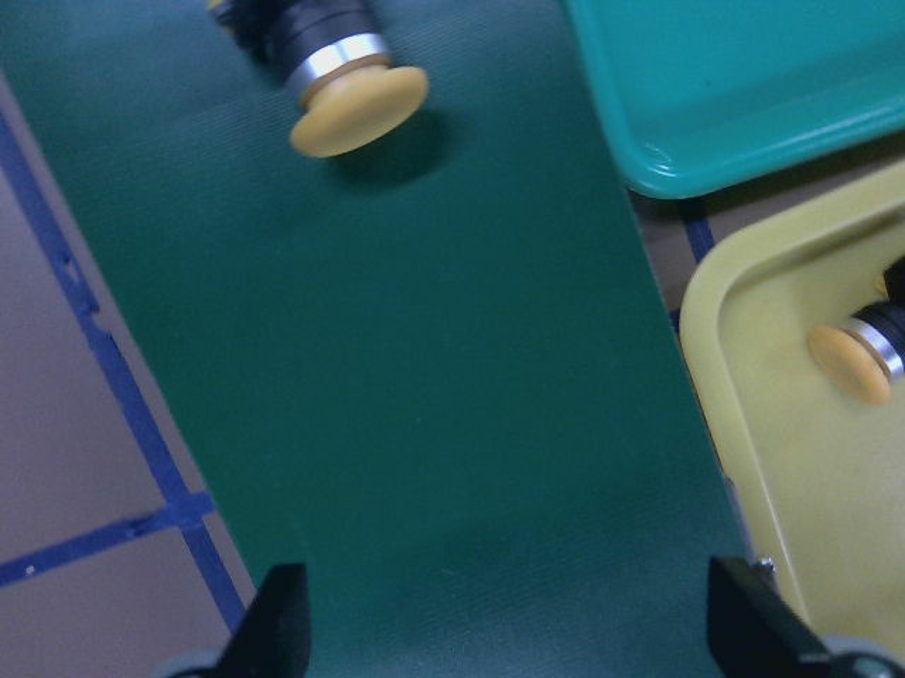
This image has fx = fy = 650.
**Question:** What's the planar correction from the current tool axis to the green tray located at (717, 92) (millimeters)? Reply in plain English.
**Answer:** The sideways and vertical offset from the gripper's axis to the green tray located at (717, 92) is 86mm to the right and 143mm up.

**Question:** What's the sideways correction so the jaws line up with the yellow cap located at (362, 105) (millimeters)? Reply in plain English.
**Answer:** Seen from the wrist camera, the yellow cap located at (362, 105) is offset from the fingertips by 36mm to the left.

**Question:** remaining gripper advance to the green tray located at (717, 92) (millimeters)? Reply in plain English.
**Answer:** To be level with the green tray located at (717, 92), the gripper must still advance 99mm.

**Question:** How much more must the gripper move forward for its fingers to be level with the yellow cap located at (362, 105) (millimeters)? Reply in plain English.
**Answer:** Moving straight along its axis, the tool tip reaches the level of the yellow cap located at (362, 105) after 18mm.

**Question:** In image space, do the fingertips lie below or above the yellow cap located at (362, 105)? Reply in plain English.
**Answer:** In the frame, the fingertips are below the yellow cap located at (362, 105).

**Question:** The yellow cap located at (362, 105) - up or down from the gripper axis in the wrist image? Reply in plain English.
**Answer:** Pointing the TCP at the yellow cap located at (362, 105) means moving it in the image up.

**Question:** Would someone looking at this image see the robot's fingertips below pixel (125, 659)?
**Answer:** No.

